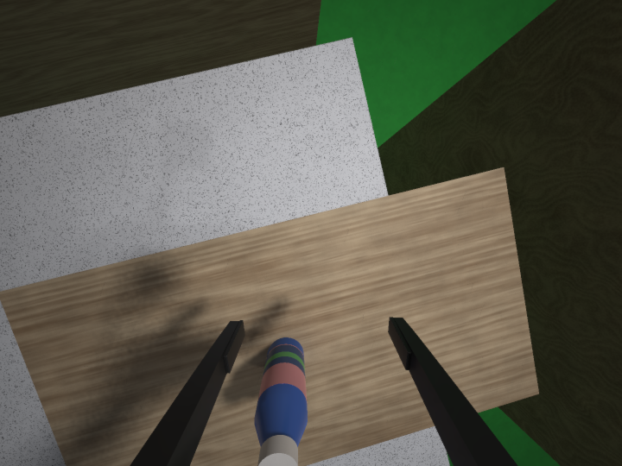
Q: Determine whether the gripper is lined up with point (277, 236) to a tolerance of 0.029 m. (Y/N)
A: N.
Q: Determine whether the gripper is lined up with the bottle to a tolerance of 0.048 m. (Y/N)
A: N.
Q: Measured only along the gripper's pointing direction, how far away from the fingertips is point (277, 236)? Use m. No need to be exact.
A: Approx. 0.15 m.
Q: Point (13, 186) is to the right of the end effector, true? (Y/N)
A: N.
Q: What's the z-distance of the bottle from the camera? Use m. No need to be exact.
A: Approx. 0.19 m.
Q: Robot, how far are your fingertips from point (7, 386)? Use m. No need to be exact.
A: Approx. 0.43 m.
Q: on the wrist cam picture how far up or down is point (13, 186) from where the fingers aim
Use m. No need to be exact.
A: Up 0.07 m.
